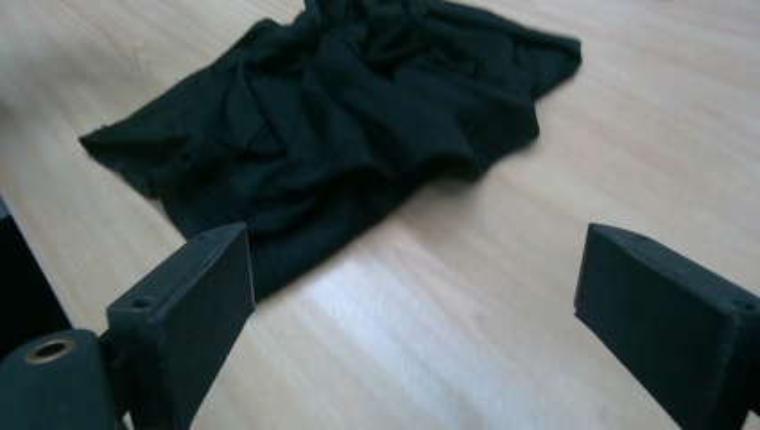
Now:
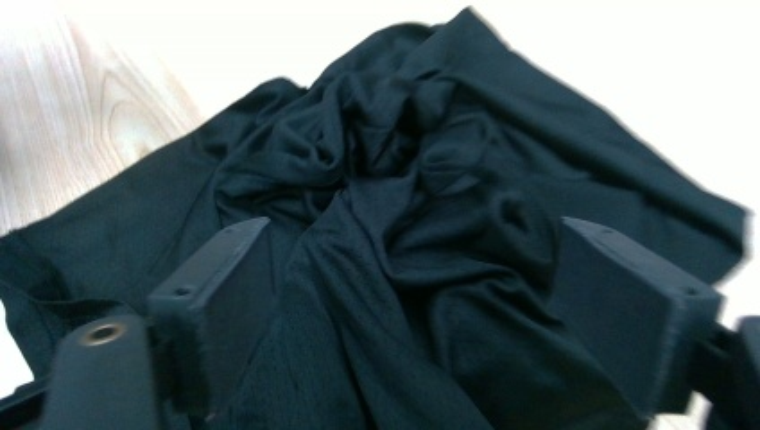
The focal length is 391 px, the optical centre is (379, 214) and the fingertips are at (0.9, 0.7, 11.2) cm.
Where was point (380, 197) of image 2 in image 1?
[350, 31]
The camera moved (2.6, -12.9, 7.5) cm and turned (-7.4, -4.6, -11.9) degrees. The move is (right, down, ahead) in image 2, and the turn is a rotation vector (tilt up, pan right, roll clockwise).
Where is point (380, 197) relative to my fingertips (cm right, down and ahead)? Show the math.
In image 1: (350, 31)
Lens distortion: small
Without the rotation = (350, 31) rotated by (7.4, 4.6, 11.9) degrees = (427, -34)
Parallax in y = -34 - 197 = -231 px
Pixels from centre = -34 - 214 = -248 px
Depth = (focal length * move down - pixels from centre * move ahead) / parallax = (391 * (-12.9) - (-248) * 7.5) / (-231) = (-5043.9 - (-1860)) / (-231) = -3183.9 / (-231) = 13.8 cm
Right of the camera = (x - centre x) * depth / focal length = (380 - 379) * 13.8 / 391 = 0.0 cm
Down from the camera = (y - centre y) * depth / focal length = (197 - 214) * 13.8 / 391 = -0.6 cm
Offset = (right, down, depth) - fingertips = (0.0, -0.6, 13.8) - (0.9, 0.7, 11.2) = (-0.9, -1.3, 2.6) cm
Is that point where the fingertips would close? no
